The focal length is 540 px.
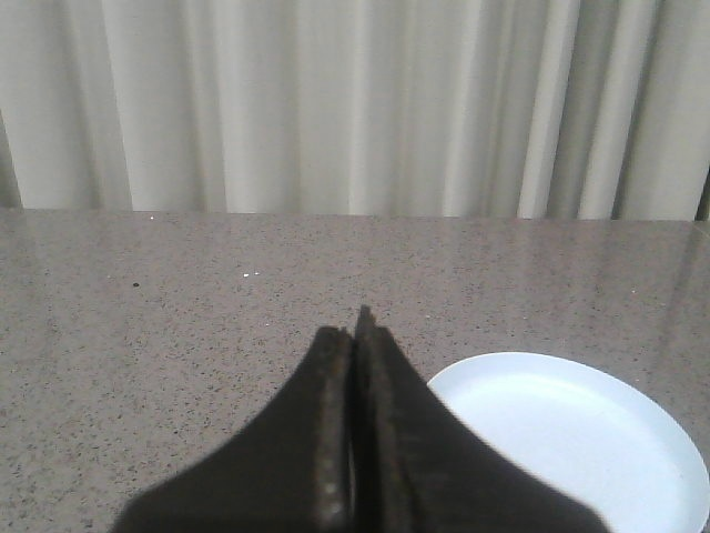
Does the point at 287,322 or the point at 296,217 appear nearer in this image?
the point at 287,322

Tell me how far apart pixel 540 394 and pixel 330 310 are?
210mm

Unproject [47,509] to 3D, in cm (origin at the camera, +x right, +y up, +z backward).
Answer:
(-18.8, -16.3, -33.4)

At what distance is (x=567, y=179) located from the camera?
30.03 inches

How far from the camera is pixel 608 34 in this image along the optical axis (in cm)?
69.4

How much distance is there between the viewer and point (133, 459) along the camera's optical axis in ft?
1.213

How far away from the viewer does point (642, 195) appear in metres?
0.769

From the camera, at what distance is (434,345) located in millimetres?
488

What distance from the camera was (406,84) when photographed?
71.7 centimetres

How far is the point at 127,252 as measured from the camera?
656mm

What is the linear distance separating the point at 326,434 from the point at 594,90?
0.757 m

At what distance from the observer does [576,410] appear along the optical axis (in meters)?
0.414

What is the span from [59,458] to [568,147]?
675 mm

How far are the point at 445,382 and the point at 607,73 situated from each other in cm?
50.5

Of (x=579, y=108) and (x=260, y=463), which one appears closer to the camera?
(x=260, y=463)

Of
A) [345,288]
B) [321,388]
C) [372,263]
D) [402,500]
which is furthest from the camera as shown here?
[372,263]

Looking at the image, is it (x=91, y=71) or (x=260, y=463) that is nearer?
(x=260, y=463)

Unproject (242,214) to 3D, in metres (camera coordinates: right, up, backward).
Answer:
(-0.161, 0.038, -0.769)

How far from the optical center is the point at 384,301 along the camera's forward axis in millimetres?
556

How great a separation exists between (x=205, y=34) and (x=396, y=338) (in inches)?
17.91

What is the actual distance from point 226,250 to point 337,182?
189mm

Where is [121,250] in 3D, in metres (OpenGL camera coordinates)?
(-0.284, -0.010, -0.662)

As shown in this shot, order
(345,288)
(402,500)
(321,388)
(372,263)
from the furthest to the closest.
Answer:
(372,263) → (345,288) → (321,388) → (402,500)
